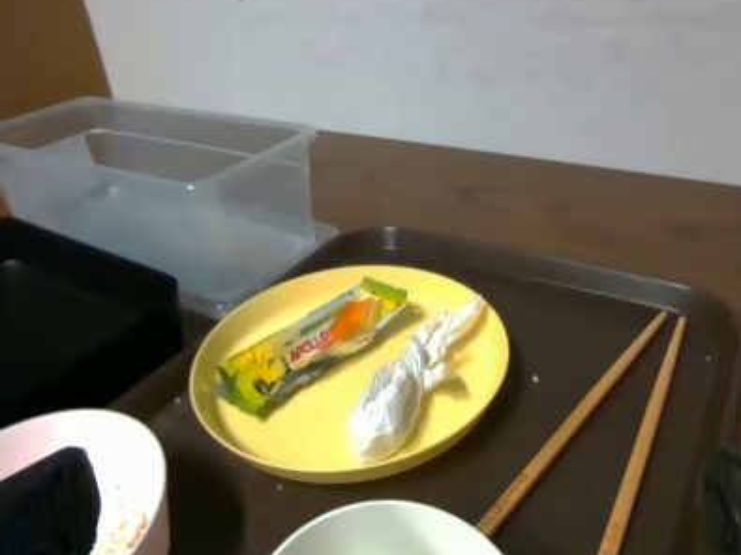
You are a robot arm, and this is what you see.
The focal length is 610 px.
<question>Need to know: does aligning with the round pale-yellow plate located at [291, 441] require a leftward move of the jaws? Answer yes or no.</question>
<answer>Yes.</answer>
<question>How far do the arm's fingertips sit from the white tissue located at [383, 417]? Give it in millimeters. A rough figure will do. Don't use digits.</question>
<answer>Two hundred four millimetres.</answer>
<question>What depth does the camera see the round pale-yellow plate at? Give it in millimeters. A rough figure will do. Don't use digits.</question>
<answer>Three hundred twenty-four millimetres.</answer>
